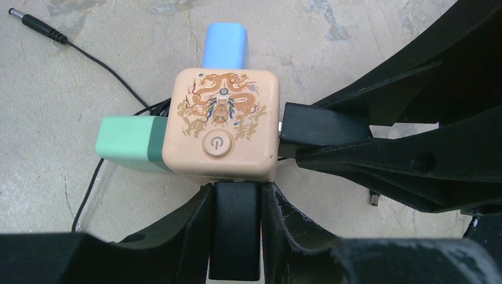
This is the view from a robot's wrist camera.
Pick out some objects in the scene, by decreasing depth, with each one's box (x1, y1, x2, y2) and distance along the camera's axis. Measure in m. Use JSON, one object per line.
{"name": "blue rectangular block", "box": [202, 23, 248, 69], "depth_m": 0.157}
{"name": "green rectangular block", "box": [95, 116, 170, 172], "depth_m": 0.140}

